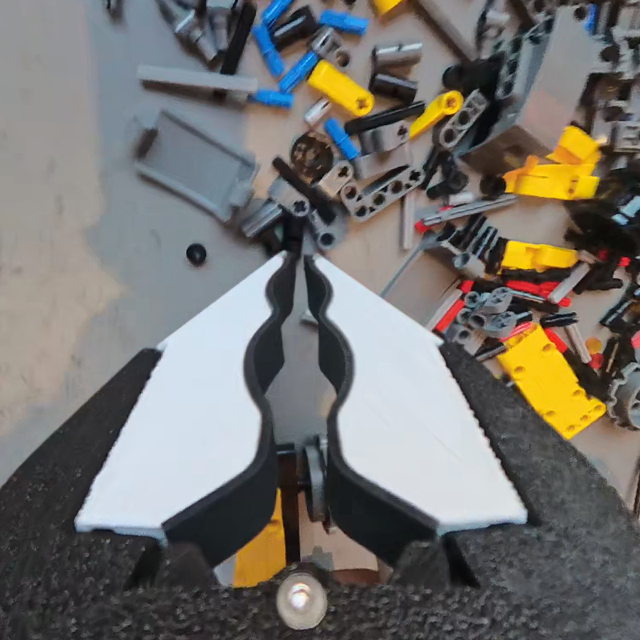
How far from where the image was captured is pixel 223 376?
0.289 feet

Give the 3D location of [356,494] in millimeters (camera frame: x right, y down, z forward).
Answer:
(5, 26, 71)

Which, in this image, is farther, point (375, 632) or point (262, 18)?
point (262, 18)

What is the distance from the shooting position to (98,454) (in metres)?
0.072

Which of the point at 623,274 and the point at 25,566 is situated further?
the point at 623,274

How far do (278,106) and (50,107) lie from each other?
0.250 ft

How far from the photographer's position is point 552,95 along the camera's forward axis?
159 mm

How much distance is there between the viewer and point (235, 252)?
17.8 cm

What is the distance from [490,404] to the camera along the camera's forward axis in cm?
8.5

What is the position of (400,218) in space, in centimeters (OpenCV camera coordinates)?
(3.2, -4.2, 18.4)

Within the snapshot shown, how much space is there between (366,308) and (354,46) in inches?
4.19

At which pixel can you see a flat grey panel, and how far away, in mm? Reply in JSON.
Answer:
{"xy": [195, 161], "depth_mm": 162}

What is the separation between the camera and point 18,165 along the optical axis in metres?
0.152

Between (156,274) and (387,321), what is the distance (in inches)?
4.18

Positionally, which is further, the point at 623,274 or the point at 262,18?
the point at 623,274

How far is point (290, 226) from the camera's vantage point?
0.172 meters

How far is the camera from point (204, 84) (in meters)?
0.149

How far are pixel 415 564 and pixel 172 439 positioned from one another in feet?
0.135
